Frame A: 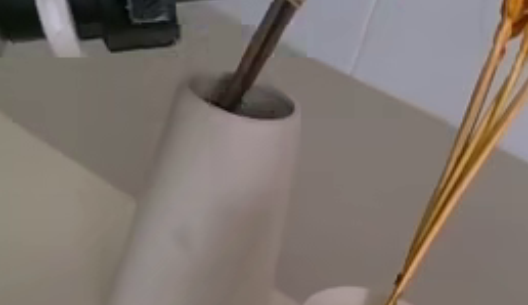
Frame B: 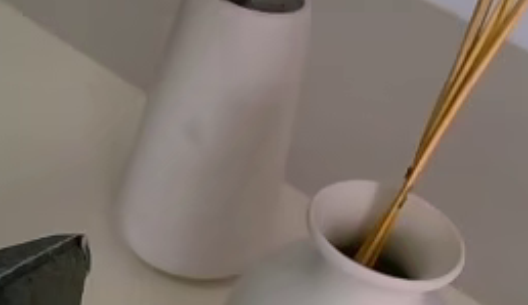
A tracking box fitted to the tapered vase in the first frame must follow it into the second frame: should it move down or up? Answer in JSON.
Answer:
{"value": "up"}
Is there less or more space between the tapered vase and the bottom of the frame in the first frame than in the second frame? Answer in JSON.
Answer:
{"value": "less"}
